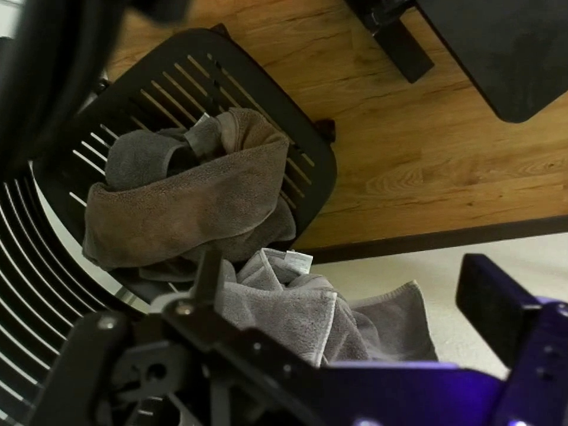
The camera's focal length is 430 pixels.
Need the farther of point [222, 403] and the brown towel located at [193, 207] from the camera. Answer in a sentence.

The brown towel located at [193, 207] is further.

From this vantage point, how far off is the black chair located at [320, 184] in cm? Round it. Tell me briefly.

Around 79 centimetres.

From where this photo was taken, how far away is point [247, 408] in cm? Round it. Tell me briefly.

Looks like 10 centimetres.

